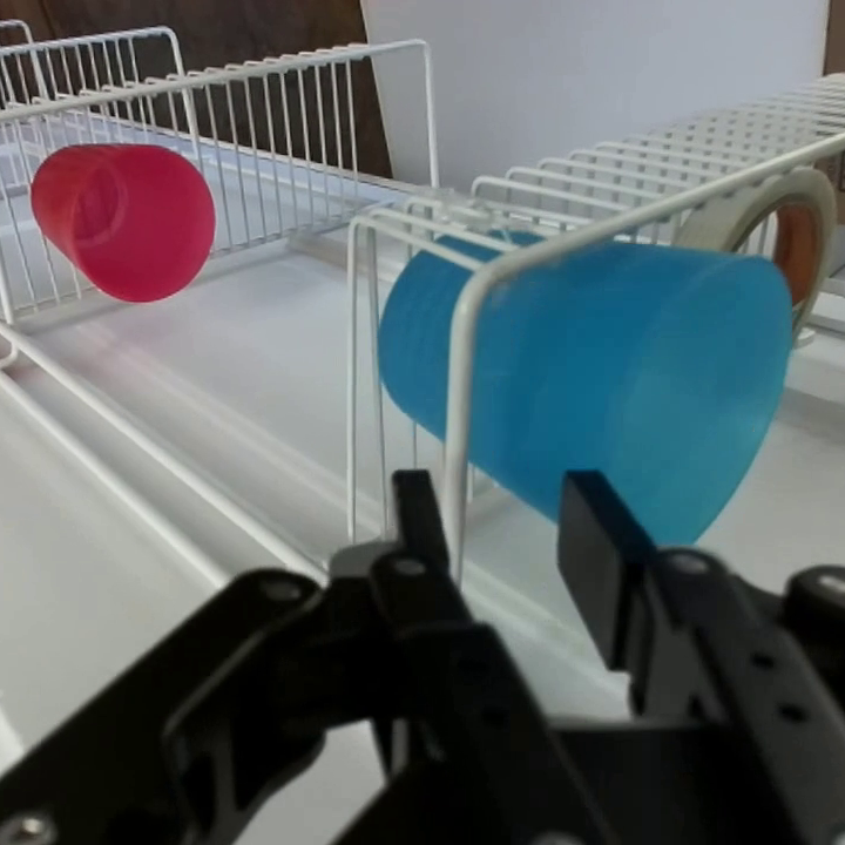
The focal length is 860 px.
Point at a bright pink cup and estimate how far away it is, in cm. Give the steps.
Location: (120, 195)
Edge pixels: (38, 222), (215, 222)
Span in the image = 215 - 38 = 177 px
Real span: about 9.3 cm
Distance from the camera = focal length * real span / span in the image = 860 * 9.3 / 177 = 45.2 cm
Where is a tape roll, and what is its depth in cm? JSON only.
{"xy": [797, 197], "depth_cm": 32.8}
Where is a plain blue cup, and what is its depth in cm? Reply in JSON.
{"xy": [636, 332], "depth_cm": 19.3}
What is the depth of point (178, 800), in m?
0.085
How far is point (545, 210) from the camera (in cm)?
24.4
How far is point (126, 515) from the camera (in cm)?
33.2
